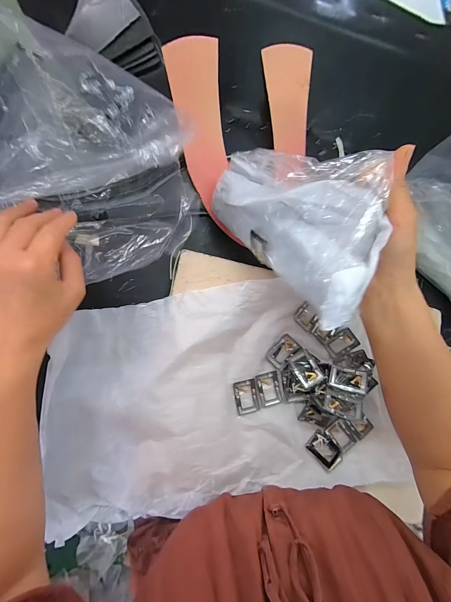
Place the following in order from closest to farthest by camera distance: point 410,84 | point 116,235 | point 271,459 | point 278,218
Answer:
1. point 278,218
2. point 116,235
3. point 271,459
4. point 410,84

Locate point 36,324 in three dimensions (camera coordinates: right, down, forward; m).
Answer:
(-0.161, 0.020, 0.230)

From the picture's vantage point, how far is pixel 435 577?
0.644 feet

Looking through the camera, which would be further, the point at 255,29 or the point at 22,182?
the point at 255,29

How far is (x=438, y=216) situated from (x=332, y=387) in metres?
0.27

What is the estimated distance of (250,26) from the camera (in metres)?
0.35

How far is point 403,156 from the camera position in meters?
0.21

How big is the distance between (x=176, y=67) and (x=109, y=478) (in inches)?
19.67

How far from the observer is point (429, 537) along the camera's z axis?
239 millimetres

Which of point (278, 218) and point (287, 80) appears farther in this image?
point (287, 80)

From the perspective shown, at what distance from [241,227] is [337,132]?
259mm

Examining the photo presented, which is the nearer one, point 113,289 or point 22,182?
point 22,182

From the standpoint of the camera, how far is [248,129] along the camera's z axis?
0.41 meters

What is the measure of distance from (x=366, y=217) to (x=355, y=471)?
32.1 cm

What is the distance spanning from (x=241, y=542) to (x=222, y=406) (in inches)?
5.03

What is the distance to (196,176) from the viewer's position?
0.36 m

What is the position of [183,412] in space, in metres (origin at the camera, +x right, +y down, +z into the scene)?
(-0.047, 0.127, 0.306)

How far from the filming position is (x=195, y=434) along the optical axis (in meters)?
0.31

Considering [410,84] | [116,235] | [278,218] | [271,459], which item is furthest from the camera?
[410,84]

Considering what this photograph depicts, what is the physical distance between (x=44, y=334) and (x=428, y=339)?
14.10 inches

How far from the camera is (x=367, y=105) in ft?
1.35

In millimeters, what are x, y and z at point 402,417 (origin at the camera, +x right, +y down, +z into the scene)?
(185, 121, 282)

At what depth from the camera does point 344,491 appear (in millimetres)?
284
